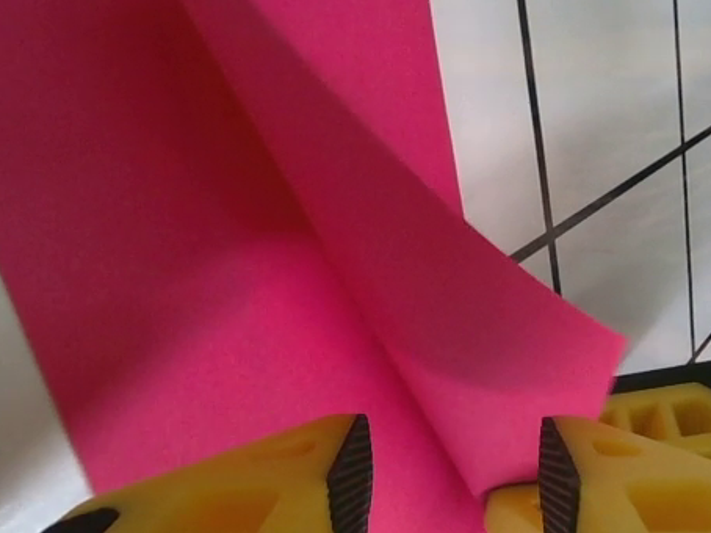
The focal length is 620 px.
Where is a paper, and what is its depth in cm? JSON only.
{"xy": [204, 162], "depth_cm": 10.7}
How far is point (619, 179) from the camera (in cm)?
21.8
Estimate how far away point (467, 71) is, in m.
0.15
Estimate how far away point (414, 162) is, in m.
0.14
